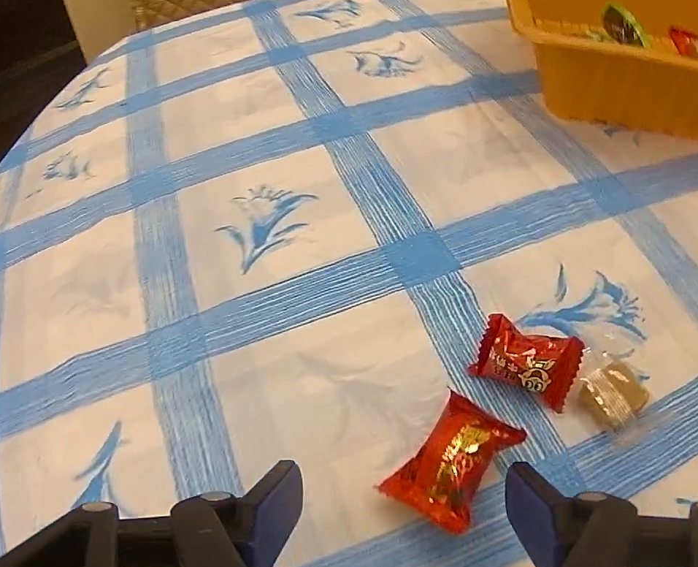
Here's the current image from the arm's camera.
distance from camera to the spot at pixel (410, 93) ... 33 centimeters
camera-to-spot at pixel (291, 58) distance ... 38 centimeters
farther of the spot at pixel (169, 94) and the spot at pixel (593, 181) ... The spot at pixel (169, 94)
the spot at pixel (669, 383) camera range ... 19 centimeters
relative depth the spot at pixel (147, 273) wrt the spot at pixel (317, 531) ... 9 centimeters
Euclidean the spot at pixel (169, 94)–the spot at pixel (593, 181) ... 29 centimeters
